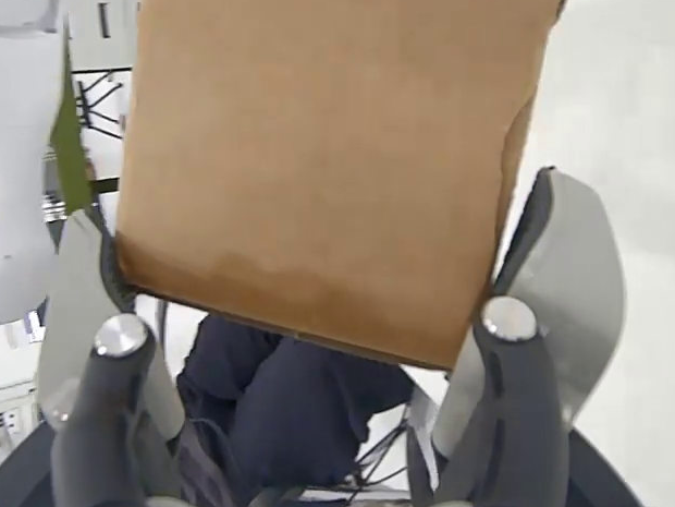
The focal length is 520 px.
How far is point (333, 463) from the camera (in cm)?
74.3
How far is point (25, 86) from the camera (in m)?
0.460
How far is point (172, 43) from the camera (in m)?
0.108
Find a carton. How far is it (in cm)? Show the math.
Position in the image: (338, 113)
Opposite edges: (131, 103), (520, 156)
Size in the image = √((520 − 131)² + (156 − 103)²) = 393 px
Real size ≈ 8.0 cm
Depth = focal length × real size ÷ size in the image = 520 × 8.0 ÷ 393 = 10.6 cm
